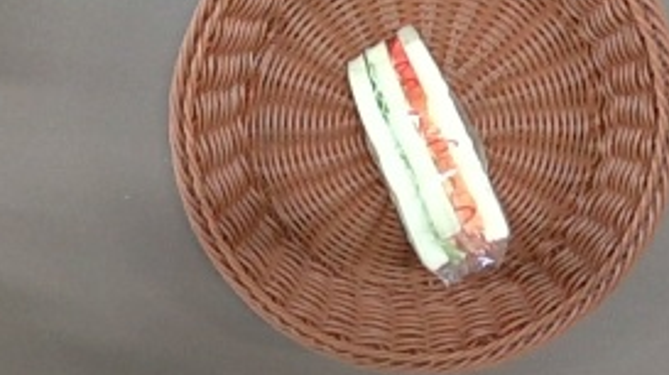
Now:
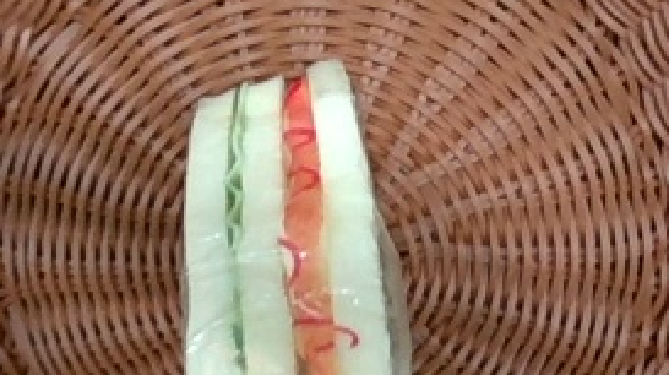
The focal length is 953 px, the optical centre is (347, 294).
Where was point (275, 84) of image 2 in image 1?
[382, 44]
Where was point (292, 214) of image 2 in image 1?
[411, 99]
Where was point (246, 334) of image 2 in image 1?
[407, 154]
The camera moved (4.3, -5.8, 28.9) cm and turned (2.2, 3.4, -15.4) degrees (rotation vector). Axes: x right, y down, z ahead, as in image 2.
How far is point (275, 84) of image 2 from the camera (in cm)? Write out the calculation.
Same point in image 1: (382, 44)
Lens distortion: small
Corrected for the turn = (382, 44) rotated by (-2.2, -3.4, 15.4) degrees = (386, 93)
Parallax in x = 386 - 275 = 111 px
Pixels from centre = 386 - 347 = 39 px
Depth = (focal length × move right - pixels from centre × move ahead) / parallax = (953 × 4.3 - 39 × 28.9) / 111 = (4097.9 - 1127.1) / 111 = 2970.8 / 111 = 26.8 cm
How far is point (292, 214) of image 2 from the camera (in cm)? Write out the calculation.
Same point in image 1: (411, 99)
Lens distortion: small
Corrected for the turn = (411, 99) rotated by (-2.2, -3.4, 15.4) degrees = (399, 153)
Parallax in x = 399 - 292 = 107 px
Pixels from centre = 399 - 347 = 52 px
Depth = (focal length × move right - pixels from centre × move ahead) / parallax = (953 × 4.3 - 52 × 28.9) / 107 = (4097.9 - 1502.8) / 107 = 2595.1 / 107 = 24.3 cm
